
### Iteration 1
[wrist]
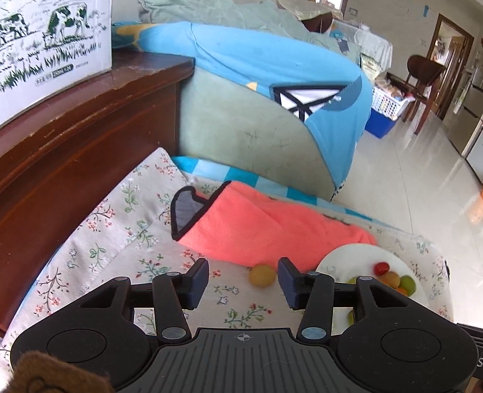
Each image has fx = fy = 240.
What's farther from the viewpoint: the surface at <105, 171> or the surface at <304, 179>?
The surface at <304, 179>

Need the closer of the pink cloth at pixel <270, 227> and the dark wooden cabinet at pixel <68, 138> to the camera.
The dark wooden cabinet

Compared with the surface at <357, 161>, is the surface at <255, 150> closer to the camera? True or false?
True

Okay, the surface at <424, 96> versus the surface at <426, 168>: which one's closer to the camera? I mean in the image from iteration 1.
The surface at <426, 168>


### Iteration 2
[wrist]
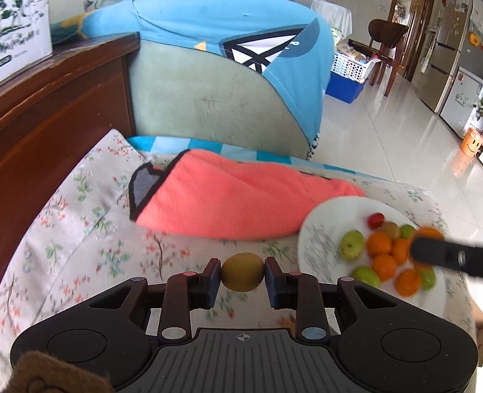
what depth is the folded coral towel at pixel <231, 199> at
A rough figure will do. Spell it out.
Twenty-six centimetres


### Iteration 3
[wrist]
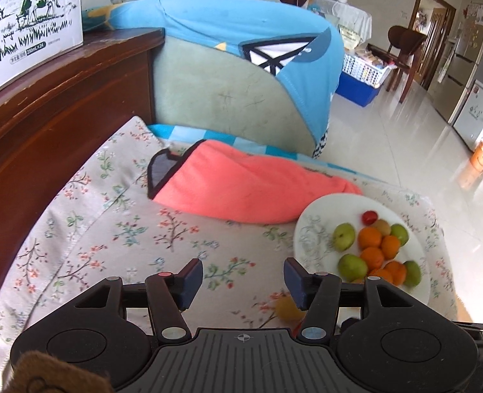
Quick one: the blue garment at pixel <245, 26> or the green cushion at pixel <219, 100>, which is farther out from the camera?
The green cushion

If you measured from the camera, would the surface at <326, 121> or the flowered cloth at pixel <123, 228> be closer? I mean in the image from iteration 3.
The flowered cloth at pixel <123, 228>


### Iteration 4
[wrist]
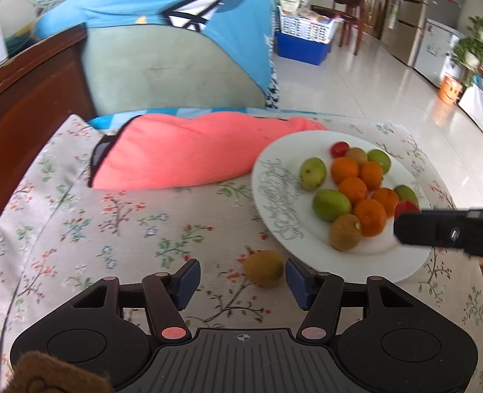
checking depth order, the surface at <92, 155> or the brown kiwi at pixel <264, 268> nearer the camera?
The brown kiwi at pixel <264, 268>

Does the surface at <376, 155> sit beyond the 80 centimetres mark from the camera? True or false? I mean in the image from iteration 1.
True

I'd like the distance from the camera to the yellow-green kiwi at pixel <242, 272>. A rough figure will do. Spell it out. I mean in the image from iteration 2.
Thirteen centimetres

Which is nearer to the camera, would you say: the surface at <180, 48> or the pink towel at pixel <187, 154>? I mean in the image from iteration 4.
The pink towel at pixel <187, 154>

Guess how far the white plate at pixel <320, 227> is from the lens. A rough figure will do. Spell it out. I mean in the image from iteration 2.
Twenty-five centimetres

